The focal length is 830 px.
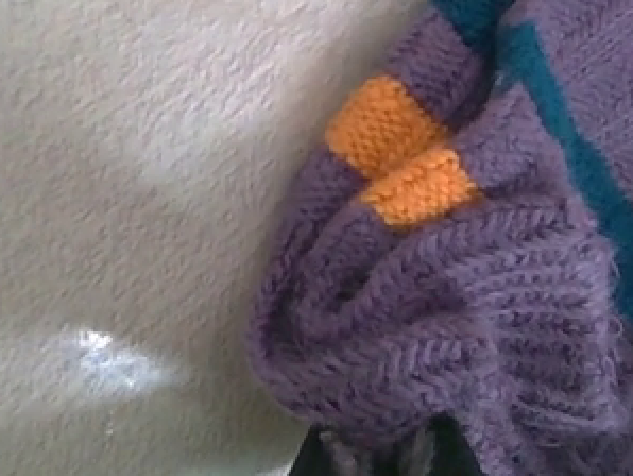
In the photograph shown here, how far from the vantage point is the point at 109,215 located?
80mm

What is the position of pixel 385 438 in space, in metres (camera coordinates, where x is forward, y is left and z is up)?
(0.079, -0.006, -0.018)

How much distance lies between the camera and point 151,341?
0.087 meters

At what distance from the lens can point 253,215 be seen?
0.088 metres

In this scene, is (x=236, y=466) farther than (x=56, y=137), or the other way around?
(x=236, y=466)

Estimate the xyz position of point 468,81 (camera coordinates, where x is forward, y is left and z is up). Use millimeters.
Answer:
(87, -16, 17)

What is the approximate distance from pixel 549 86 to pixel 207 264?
0.137 feet

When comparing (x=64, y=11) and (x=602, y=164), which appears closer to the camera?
(x=64, y=11)

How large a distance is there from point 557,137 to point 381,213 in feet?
0.080

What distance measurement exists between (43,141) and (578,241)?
5.3 centimetres

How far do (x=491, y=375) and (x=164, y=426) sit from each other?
35mm

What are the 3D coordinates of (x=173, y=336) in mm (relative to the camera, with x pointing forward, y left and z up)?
(88, 15, -10)

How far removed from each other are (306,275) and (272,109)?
0.017m

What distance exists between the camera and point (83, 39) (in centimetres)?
7.2

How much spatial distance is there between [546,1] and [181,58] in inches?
1.56

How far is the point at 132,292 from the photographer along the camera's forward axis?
0.276 feet

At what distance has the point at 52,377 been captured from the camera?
8.3 cm

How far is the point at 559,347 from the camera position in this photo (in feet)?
0.298

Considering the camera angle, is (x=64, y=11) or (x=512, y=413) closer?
(x=64, y=11)

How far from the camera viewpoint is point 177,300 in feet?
0.285

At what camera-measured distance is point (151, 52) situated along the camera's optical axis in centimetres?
7.6
